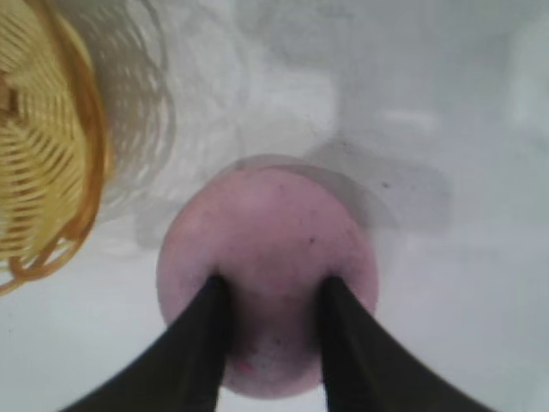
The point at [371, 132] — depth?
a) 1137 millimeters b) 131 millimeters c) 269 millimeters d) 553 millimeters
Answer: b
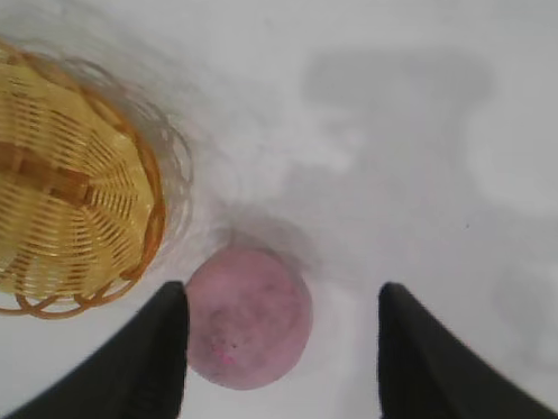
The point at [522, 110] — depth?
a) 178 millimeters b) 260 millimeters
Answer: b
